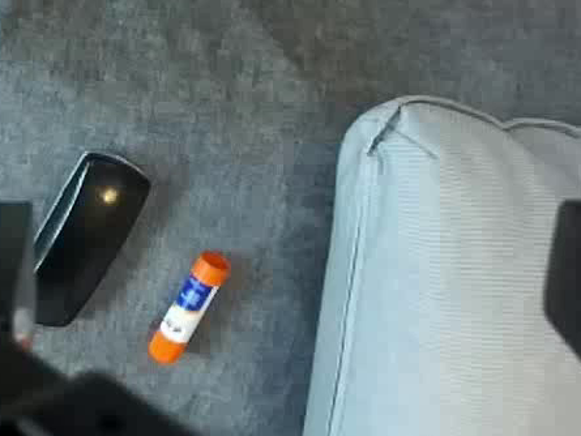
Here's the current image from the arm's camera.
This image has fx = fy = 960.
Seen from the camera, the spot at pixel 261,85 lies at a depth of 80.7 cm.
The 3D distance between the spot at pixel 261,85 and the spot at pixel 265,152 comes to 5.6 cm.
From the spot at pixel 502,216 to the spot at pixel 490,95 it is 21.3 cm.
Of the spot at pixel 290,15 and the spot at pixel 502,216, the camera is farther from the spot at pixel 290,15.
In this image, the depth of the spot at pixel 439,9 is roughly 90.7 cm.
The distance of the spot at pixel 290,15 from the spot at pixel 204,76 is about 10.8 cm.
